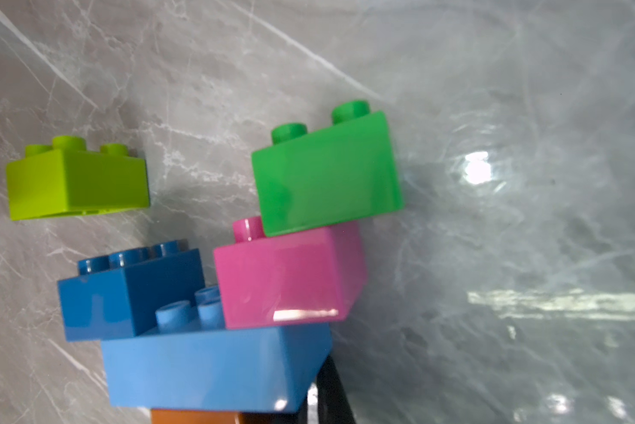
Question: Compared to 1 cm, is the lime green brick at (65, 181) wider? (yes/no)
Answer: Yes.

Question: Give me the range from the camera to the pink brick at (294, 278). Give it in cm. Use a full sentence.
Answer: In camera coordinates, the pink brick at (294, 278) has a depth of 6.5 cm.

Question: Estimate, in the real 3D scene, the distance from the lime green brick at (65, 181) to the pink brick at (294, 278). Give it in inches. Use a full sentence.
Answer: The distance from the lime green brick at (65, 181) to the pink brick at (294, 278) is 3.4 in.

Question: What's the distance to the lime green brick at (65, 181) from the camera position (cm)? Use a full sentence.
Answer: The distance from the camera to the lime green brick at (65, 181) is 9.5 cm.

